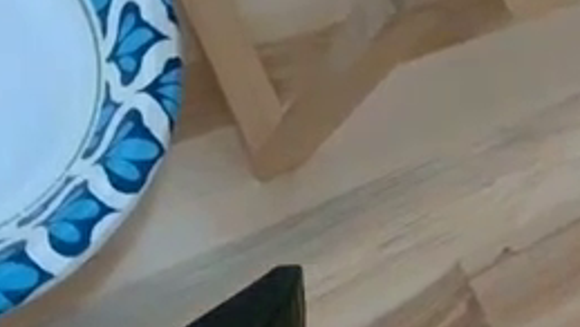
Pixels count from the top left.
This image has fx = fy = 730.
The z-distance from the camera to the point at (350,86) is 21cm.
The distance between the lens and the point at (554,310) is 31cm.
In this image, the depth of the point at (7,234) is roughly 26cm.
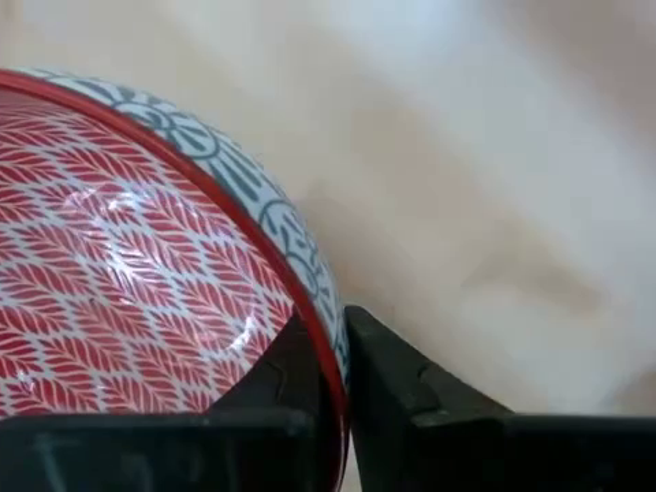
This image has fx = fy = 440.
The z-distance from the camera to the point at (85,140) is 10cm.
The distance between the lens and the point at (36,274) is 12cm.
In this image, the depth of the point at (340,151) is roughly 20cm.
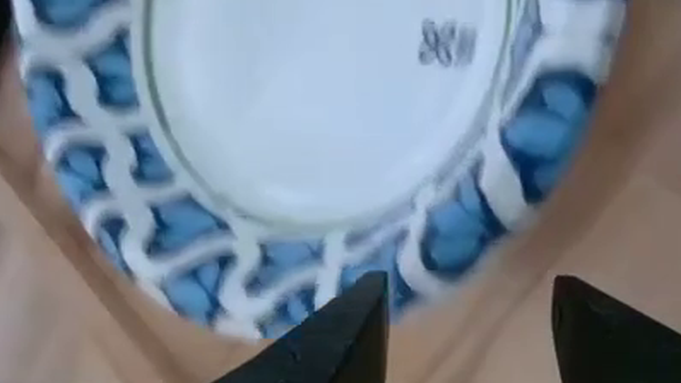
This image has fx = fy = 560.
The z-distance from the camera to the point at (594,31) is 10cm.
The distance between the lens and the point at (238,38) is 19cm.
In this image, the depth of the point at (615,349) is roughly 7cm.
